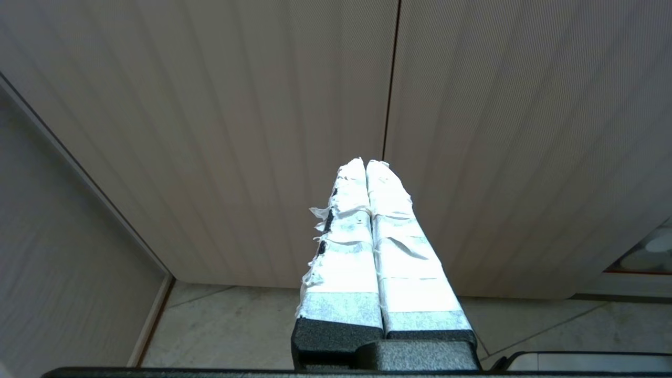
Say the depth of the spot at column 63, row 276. 523 millimeters
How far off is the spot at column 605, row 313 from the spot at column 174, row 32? 958 millimeters
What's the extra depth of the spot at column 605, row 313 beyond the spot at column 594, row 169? 328 millimeters
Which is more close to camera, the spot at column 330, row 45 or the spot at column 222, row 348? the spot at column 330, row 45
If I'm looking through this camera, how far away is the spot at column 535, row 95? 349 millimeters
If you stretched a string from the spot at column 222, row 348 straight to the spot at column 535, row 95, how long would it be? 722 millimeters
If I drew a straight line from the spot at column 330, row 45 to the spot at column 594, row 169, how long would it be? 360 millimeters
